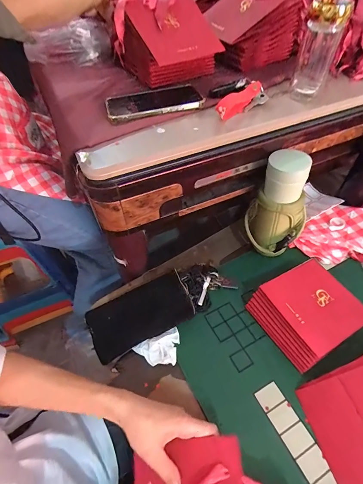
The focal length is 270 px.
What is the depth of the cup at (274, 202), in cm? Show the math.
Edge pixels: (303, 152), (261, 254)
Physical size ≈ 21.6 cm
Apparent size = √((303 - 261)² + (254 - 152)²) = 110 px
Distance from the camera = focal length × physical size / apparent size = 270 × 21.6 / 110 = 53.0 cm
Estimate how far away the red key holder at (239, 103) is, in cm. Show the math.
Edge pixels: (217, 113), (262, 88)
Physical size ≈ 8.6 cm
Apparent size = √((262 - 217)² + (113 - 88)²) = 51 px
Distance from the camera = focal length × physical size / apparent size = 270 × 8.6 / 51 = 45.5 cm
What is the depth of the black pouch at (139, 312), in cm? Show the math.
Edge pixels: (92, 340), (187, 292)
Physical size ≈ 19.9 cm
Apparent size = √((187 - 92)² + (340 - 292)²) = 106 px
Distance from the camera = focal length × physical size / apparent size = 270 × 19.9 / 106 = 50.7 cm
